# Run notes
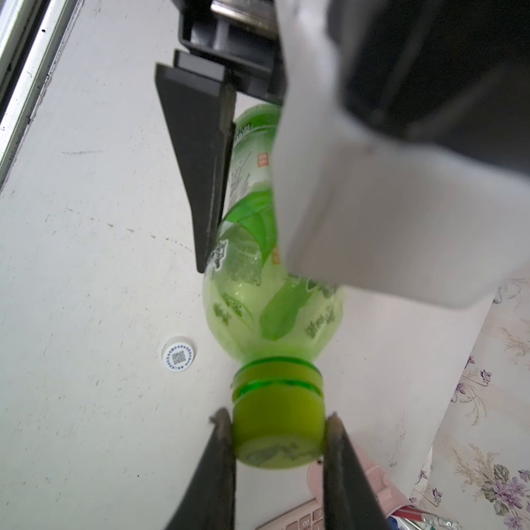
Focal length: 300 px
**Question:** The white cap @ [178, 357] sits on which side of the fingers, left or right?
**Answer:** left

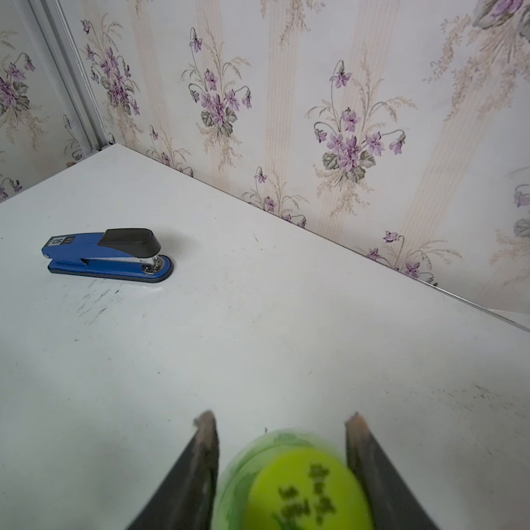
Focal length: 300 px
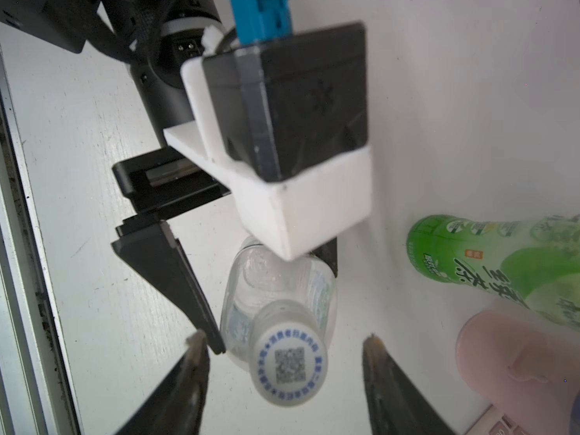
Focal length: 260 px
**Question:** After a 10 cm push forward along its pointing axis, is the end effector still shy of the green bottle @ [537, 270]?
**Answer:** nope

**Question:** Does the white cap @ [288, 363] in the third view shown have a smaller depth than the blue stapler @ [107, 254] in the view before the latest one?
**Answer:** yep

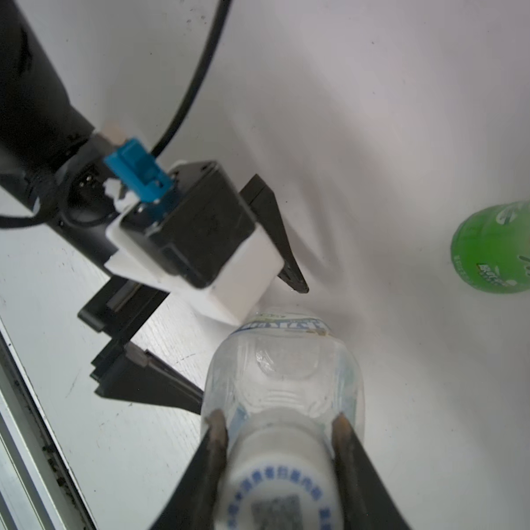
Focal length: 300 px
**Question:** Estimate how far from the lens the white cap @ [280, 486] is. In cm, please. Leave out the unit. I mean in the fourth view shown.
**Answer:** 6.7

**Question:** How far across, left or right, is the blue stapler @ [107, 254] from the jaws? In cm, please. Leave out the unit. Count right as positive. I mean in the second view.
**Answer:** -21.0

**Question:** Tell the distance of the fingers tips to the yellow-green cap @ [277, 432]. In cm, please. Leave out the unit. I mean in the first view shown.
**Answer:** 1.5

